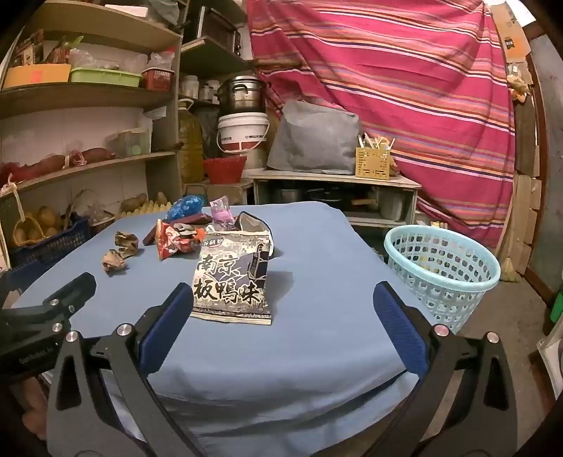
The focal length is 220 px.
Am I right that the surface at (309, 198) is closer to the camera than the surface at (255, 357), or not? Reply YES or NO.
NO
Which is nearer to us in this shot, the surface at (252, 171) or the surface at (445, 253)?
The surface at (445, 253)
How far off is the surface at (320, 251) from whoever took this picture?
0.380 metres
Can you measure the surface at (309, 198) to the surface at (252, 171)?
0.360 metres
